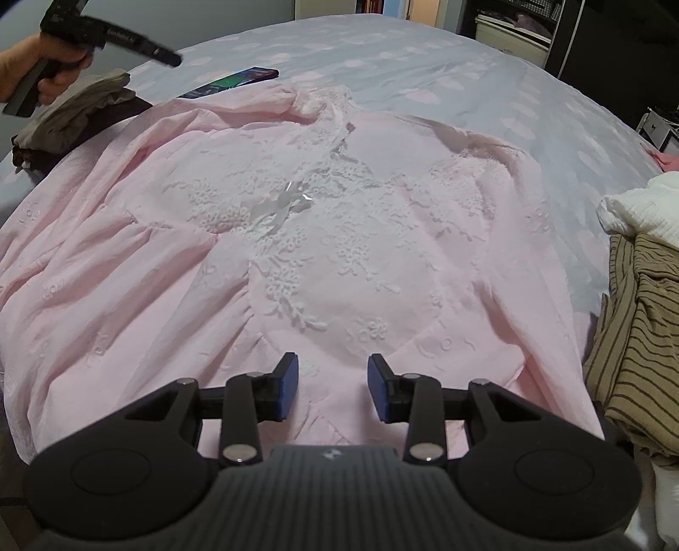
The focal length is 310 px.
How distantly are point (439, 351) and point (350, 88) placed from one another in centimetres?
43.2

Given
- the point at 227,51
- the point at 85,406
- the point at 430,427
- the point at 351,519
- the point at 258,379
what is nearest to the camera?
the point at 351,519

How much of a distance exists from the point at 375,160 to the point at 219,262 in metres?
0.202

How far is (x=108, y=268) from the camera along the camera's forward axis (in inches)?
7.93

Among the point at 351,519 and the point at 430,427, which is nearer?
the point at 351,519

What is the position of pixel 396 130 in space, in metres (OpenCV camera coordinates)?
(0.076, -0.193, 0.359)

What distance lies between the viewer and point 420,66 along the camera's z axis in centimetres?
55.7

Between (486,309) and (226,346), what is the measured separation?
0.172 meters

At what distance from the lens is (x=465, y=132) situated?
0.321 m

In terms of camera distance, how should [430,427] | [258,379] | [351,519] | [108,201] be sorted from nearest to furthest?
[351,519] → [430,427] → [258,379] → [108,201]

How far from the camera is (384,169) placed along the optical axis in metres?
0.305

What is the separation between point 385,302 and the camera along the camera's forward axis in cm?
19.8

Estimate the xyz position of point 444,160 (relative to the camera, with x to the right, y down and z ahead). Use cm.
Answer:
(12.3, -14.2, 32.7)

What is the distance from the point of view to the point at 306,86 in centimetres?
43.2

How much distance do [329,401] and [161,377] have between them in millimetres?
102

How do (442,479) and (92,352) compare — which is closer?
(442,479)

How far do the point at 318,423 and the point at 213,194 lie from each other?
19.3cm

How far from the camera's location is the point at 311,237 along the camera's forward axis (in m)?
0.223

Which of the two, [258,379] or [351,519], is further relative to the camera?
[258,379]

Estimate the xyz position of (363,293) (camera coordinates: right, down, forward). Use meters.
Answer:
(0.018, 0.005, 0.199)

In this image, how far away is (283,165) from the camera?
28.7 cm

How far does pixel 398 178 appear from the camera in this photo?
29.6cm

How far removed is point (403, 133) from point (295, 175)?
16.6cm
